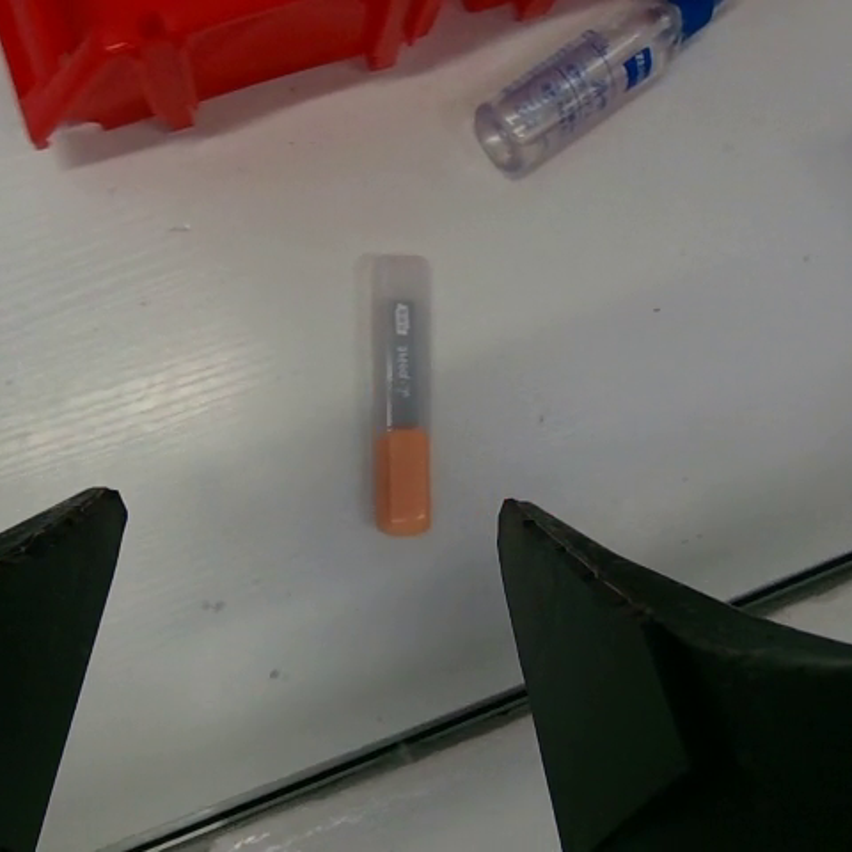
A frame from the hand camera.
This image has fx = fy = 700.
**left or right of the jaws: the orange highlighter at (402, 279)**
right

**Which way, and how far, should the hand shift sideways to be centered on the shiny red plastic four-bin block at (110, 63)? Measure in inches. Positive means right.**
-2.6

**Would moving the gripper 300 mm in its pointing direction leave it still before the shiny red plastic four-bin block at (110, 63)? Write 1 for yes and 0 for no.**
0

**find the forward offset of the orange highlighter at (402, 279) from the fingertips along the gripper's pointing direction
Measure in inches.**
6.3

